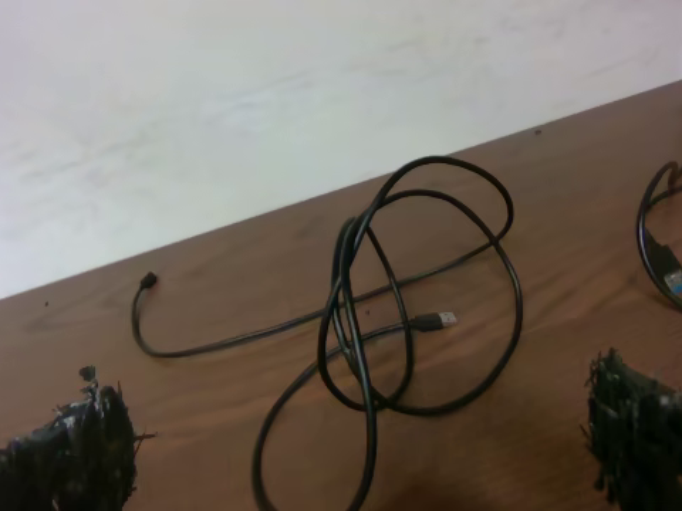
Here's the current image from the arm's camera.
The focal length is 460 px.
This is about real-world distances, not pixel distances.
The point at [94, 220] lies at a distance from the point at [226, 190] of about 173 millimetres.
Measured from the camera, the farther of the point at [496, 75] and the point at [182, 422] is the point at [496, 75].
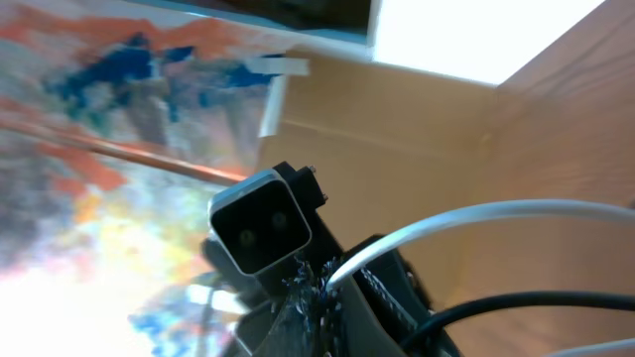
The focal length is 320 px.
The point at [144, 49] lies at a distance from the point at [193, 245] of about 646 millimetres.
